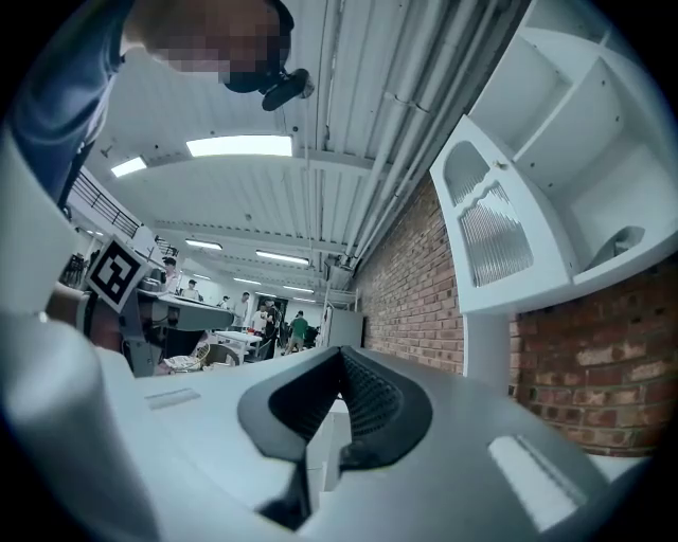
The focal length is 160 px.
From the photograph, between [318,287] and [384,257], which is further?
[318,287]

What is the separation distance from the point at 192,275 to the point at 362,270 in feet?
15.683

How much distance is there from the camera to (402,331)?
1256mm

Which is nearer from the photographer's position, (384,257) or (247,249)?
(384,257)

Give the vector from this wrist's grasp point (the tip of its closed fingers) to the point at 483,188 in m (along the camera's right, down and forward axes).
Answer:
(0.398, -0.274, 0.222)

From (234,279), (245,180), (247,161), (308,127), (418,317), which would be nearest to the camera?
(418,317)

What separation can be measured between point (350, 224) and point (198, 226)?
3556 millimetres

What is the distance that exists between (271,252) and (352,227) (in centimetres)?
180.2

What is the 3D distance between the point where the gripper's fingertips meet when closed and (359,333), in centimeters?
231.7

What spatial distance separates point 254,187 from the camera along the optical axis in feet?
6.579

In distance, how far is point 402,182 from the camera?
131.8 centimetres

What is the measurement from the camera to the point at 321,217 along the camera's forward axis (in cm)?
253.7

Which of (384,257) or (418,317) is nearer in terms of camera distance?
(418,317)

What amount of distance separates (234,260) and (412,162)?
14.950 feet

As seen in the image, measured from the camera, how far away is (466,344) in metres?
0.348

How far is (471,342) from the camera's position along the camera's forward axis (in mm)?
347

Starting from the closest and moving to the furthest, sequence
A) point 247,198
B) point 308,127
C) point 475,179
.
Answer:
1. point 475,179
2. point 308,127
3. point 247,198

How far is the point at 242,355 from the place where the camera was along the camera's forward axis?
81.21 inches

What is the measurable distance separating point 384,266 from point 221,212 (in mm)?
3057

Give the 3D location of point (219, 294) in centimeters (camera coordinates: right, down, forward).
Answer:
(-345.0, 73.5, 386.2)

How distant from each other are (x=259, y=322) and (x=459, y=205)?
4.090m

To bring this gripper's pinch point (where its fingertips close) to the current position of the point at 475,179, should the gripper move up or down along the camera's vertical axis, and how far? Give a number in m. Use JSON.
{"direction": "up", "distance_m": 0.321}

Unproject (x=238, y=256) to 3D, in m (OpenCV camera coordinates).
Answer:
(-2.851, -0.337, 3.986)

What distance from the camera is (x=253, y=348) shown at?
257.8 cm

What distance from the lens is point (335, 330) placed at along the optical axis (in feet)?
7.205

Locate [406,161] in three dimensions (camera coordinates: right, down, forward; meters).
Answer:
(0.577, -0.965, 1.223)

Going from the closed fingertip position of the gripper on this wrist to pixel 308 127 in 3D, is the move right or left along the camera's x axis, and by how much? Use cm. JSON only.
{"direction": "left", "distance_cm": 29.9}
